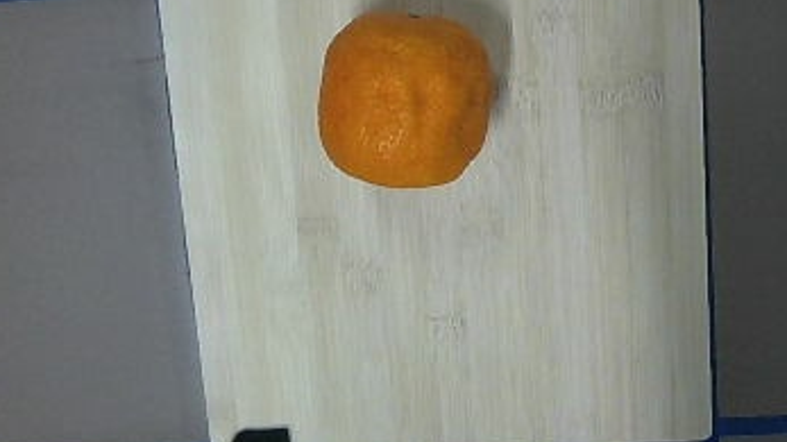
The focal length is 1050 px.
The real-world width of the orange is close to 6.8 centimeters.
